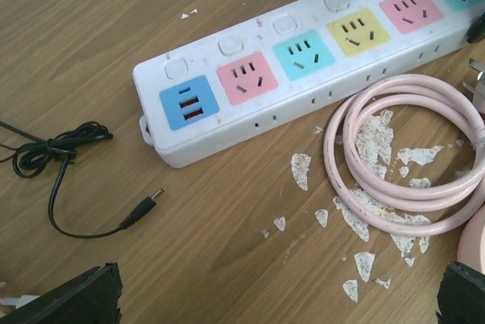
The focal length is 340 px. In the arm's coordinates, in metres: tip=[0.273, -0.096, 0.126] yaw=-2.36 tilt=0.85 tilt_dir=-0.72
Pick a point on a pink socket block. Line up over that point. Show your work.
Pink socket block: pixel (411, 11)
Spot straight below the gripper: (294, 298)
Gap right in the image ~ 0.090 m
Gap up in the image ~ 0.186 m
Image right, in the arm's axes = (cos(yaw), sin(yaw)) = (cos(-2.36), sin(-2.36)) = (-0.710, -0.704)
Image up, in the arm's axes = (-sin(yaw), cos(yaw)) = (0.704, -0.710)
Move = gap right * image right + gap up * image up = 0.090 * (-0.710, -0.704) + 0.186 * (0.704, -0.710) = (0.067, -0.195) m
Goal = tip + move = (0.273, -0.096) + (0.067, -0.195) = (0.340, -0.291) m
Length of the move = sqrt(0.067**2 + (-0.195)**2) = 0.206 m
Lined up already (within 0.02 m)? 0.206 >= 0.02, so no
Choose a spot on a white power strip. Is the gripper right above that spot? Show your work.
White power strip: pixel (219, 91)
Spot straight below the gripper: (294, 298)
Gap right in the image ~ -0.045 m
Gap up in the image ~ 0.129 m
Image right, in the arm's axes = (cos(yaw), sin(yaw)) = (cos(-2.36), sin(-2.36)) = (-0.710, -0.704)
Image up, in the arm's axes = (-sin(yaw), cos(yaw)) = (0.704, -0.710)
Move = gap right * image right + gap up * image up = -0.045 * (-0.710, -0.704) + 0.129 * (0.704, -0.710) = (0.123, -0.060) m
Goal = tip + move = (0.273, -0.096) + (0.123, -0.060) = (0.396, -0.156) m
Length of the move = sqrt(0.123**2 + (-0.060)**2) = 0.137 m
Lined up (within 0.02 m)? 0.137 >= 0.02, so no
